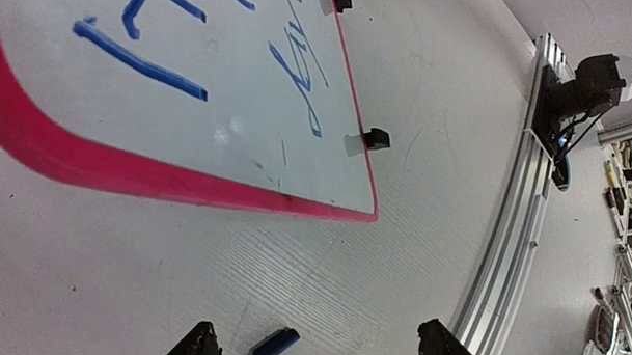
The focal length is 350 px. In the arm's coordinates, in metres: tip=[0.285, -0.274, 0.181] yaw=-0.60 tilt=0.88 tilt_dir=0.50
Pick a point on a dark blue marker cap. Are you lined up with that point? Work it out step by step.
Dark blue marker cap: at (275, 344)
Where the gripper would land if lowered straight down: (211, 292)
Gap right in the image: about 0.051 m
Gap up in the image: about -0.041 m
Image right, in the arm's axes = (cos(yaw), sin(yaw)) = (cos(-0.60), sin(-0.60)) = (0.825, -0.565)
Image up, in the arm's axes = (-sin(yaw), cos(yaw)) = (0.565, 0.825)
Move = gap right * image right + gap up * image up = 0.051 * (0.825, -0.565) + (-0.041) * (0.565, 0.825) = (0.019, -0.063) m
Target = tip + move = (0.285, -0.274) + (0.019, -0.063) = (0.304, -0.337) m
Distance to move = sqrt(0.019^2 + (-0.063)^2) = 0.066 m
Lined up (within 0.02 m)? 0.066 >= 0.02, so no
